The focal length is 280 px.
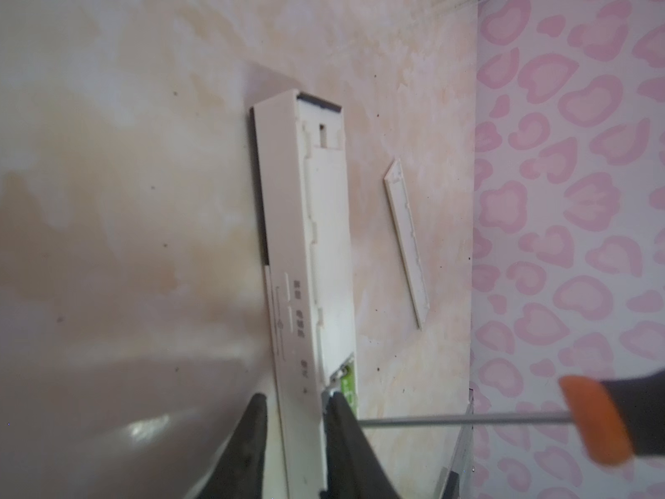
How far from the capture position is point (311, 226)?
9.1 cm

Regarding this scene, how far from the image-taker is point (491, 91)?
22.42 inches

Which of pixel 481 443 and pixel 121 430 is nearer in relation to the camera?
pixel 121 430

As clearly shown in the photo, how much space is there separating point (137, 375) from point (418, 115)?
0.27 m

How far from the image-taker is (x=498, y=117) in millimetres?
568

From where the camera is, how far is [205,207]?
8.1 centimetres

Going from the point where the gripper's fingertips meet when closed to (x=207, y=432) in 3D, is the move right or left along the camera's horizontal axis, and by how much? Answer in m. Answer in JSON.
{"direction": "left", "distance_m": 0.026}

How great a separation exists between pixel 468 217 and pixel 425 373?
294 mm

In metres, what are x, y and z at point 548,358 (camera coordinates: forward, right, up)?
(0.566, 0.389, -0.186)

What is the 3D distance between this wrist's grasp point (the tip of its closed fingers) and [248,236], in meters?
0.06

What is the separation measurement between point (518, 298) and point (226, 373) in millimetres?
624

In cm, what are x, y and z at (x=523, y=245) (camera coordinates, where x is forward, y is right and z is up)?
(56.9, 34.9, 0.7)

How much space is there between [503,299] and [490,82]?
15.26 inches

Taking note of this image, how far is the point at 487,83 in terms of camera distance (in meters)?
0.57

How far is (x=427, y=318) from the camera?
11.86 inches

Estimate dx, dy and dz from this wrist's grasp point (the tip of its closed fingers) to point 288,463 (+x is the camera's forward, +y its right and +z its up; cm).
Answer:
(2.1, -0.5, -3.2)

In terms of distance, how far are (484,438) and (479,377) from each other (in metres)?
0.12

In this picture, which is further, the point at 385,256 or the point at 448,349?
the point at 448,349

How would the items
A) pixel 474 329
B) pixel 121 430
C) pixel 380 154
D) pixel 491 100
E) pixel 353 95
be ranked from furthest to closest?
1. pixel 474 329
2. pixel 491 100
3. pixel 380 154
4. pixel 353 95
5. pixel 121 430

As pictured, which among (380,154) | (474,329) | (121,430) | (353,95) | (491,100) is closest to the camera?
(121,430)

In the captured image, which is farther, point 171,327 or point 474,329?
point 474,329

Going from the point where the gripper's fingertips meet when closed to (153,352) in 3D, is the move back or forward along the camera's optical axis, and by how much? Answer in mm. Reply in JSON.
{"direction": "back", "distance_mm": 24}

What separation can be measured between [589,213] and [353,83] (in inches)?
21.75

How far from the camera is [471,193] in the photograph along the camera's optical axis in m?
0.52

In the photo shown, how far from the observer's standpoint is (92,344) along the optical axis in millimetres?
57

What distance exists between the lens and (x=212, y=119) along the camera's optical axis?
0.269ft

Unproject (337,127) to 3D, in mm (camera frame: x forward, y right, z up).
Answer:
(100, 1, 40)
